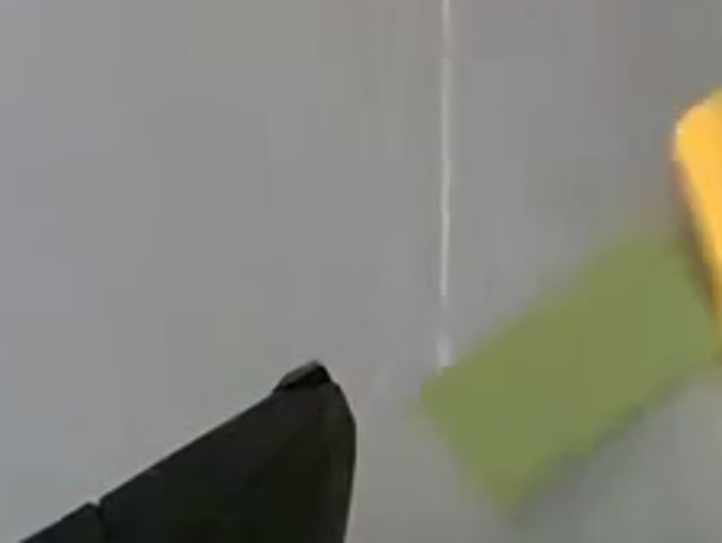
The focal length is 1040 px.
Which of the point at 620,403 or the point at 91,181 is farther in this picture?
the point at 91,181

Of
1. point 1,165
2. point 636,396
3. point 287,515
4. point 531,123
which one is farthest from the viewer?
point 1,165

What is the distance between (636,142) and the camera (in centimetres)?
22.8

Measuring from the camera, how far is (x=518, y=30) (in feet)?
0.799

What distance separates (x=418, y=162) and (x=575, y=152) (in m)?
0.036

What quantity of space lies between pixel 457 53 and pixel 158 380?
0.101 metres

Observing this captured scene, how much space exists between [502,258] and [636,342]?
35 mm

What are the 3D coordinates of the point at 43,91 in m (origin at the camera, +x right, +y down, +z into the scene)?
(-0.076, -0.044, 0.268)

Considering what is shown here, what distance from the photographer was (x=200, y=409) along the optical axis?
234mm

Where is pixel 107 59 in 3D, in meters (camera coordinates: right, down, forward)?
(-0.061, -0.052, 0.266)

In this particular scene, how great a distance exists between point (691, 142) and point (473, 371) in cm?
6.6

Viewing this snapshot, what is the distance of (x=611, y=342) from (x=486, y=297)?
0.029 m

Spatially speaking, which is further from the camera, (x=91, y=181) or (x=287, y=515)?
(x=91, y=181)

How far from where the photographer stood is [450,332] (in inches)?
8.92

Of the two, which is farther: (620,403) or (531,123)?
(531,123)

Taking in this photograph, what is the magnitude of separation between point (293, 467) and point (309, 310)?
14.8 centimetres

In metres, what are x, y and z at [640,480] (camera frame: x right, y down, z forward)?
(0.057, 0.043, 0.208)

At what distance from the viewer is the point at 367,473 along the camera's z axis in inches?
8.72

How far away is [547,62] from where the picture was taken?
239 mm

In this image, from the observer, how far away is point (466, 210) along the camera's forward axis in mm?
233

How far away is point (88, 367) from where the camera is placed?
243 mm

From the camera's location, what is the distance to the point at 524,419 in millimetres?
214

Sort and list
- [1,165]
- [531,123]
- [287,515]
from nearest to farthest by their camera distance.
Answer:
1. [287,515]
2. [531,123]
3. [1,165]
